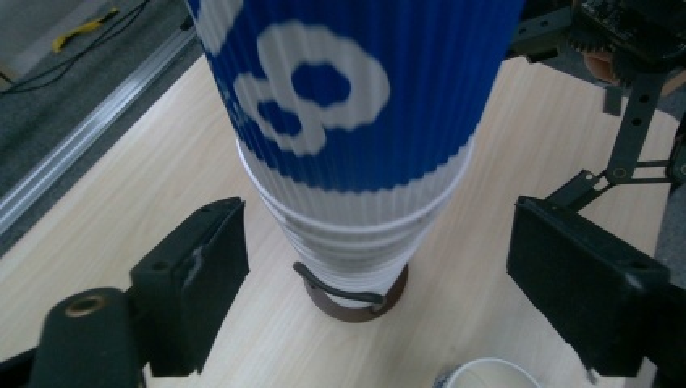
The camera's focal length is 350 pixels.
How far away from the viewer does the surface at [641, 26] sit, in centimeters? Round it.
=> 15
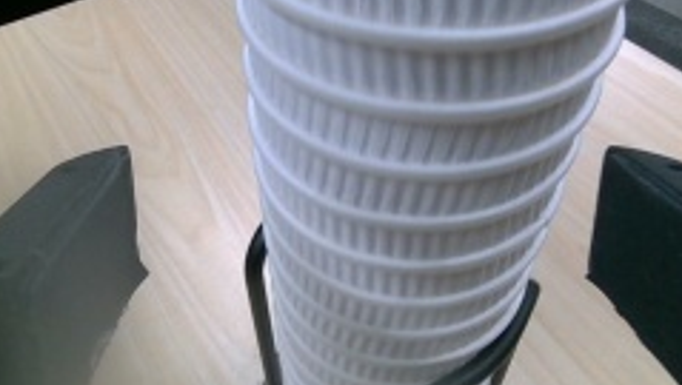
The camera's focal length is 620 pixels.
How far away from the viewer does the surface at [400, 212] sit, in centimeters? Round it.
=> 12
